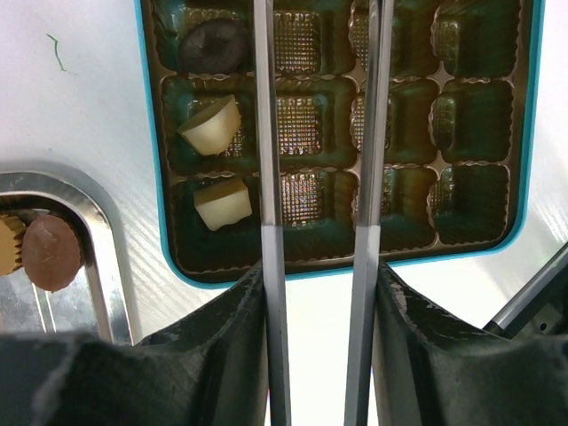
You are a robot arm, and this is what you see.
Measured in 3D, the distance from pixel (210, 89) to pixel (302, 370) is 18 cm.
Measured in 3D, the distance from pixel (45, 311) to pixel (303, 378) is 16 cm.
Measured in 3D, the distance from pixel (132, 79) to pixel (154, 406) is 19 cm.
